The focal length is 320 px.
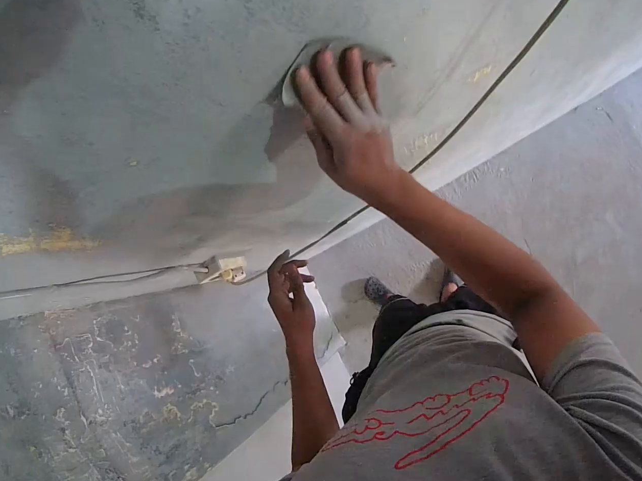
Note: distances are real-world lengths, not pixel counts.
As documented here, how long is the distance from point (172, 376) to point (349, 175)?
671mm

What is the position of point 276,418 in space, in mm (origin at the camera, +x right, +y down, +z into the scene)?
(-141, 556, 858)

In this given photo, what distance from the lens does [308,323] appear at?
0.484 m

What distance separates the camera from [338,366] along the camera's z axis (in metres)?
1.375

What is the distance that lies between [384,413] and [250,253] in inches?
22.47

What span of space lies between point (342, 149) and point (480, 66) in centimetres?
28.6

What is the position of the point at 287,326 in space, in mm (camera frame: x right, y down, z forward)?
(-54, 137, 488)

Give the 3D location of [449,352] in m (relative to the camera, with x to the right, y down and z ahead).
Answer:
(0.171, 0.154, 0.379)

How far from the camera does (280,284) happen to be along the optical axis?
1.603ft

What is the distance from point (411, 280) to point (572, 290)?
82.1cm

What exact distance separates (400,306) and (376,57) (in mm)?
698

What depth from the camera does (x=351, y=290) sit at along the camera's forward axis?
1.525m

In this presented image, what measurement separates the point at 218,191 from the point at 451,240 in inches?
12.37

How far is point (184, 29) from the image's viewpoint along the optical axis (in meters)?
0.154

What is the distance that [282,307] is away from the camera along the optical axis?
0.485 m

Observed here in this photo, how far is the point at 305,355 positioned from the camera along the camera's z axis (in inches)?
18.89

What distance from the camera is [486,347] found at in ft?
1.204

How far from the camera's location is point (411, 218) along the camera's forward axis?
1.115 ft
